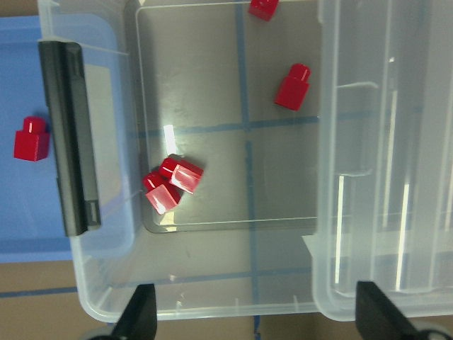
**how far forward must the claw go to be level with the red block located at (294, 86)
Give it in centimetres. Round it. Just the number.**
28

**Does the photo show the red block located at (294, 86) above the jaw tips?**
yes

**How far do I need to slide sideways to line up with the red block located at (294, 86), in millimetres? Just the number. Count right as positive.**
71

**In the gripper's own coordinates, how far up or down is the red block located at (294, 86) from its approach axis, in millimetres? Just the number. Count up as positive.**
136

